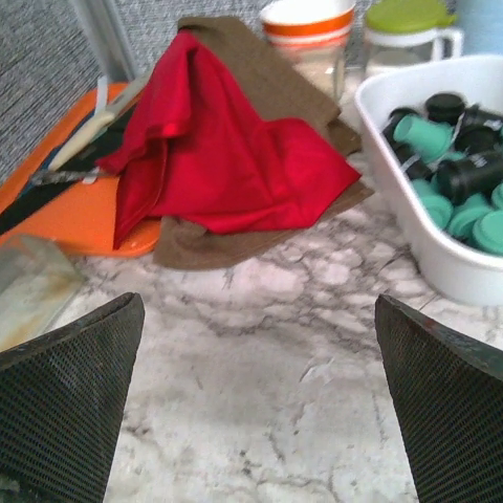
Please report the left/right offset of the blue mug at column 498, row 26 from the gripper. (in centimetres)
The lateral offset of the blue mug at column 498, row 26 from the gripper fingertips is 24.8 cm to the right.
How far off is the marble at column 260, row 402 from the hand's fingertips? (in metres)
From the fingertips, the distance to the marble at column 260, row 402 comes to 0.135 m.
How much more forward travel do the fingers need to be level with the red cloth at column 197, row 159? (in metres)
The along-axis distance from the fingertips to the red cloth at column 197, row 159 works out to 0.167 m.
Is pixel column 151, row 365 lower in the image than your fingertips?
Yes.
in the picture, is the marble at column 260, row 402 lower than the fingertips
Yes.
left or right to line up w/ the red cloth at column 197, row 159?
For alignment with the red cloth at column 197, row 159, the direction of travel is left.
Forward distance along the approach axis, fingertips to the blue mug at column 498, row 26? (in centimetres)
In the pointing direction, the distance still to close between the jaws and the blue mug at column 498, row 26 is 36.1 cm.
